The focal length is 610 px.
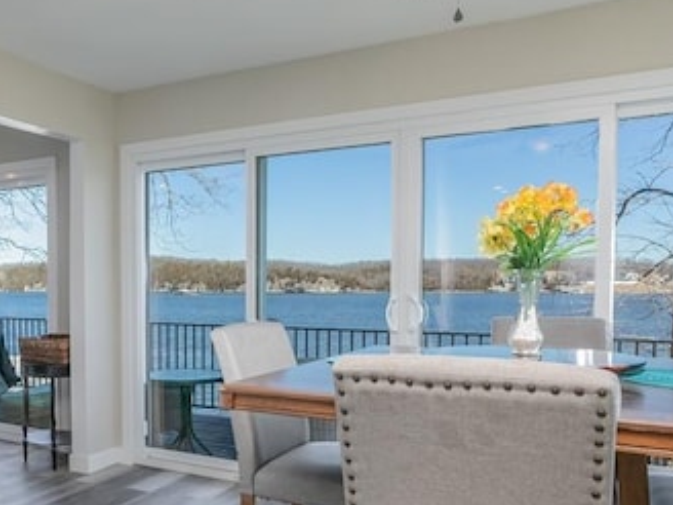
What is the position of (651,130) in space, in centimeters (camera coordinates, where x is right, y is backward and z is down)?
(147, -336, -56)

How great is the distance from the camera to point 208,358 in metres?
4.11

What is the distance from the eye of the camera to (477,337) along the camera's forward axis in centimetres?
348

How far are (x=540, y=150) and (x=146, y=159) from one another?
2.38m

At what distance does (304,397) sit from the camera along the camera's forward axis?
4.99 feet

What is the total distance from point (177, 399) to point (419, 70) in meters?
2.51

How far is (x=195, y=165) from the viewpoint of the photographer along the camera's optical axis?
402 centimetres

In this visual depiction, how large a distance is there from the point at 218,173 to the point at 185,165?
240 mm

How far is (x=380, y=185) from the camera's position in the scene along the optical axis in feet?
11.8

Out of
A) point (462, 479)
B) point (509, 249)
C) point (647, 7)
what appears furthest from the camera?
point (647, 7)

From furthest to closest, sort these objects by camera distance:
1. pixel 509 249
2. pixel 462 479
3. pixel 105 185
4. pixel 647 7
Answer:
pixel 105 185, pixel 647 7, pixel 509 249, pixel 462 479

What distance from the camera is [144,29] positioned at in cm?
316

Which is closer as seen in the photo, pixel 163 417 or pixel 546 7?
pixel 546 7

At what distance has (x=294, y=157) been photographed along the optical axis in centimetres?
381

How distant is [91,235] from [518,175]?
8.39ft

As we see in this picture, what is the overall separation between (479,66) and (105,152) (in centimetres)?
235

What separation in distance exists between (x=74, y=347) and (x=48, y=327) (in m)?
0.86

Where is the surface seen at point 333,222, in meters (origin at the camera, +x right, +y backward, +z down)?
(-0.04, -3.72, -0.16)

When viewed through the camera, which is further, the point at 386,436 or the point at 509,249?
the point at 509,249

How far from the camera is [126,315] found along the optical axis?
4.04 metres

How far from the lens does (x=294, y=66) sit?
3.73m

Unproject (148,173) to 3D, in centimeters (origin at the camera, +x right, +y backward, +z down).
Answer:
(-131, -415, -54)

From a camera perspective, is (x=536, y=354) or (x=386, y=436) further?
(x=536, y=354)
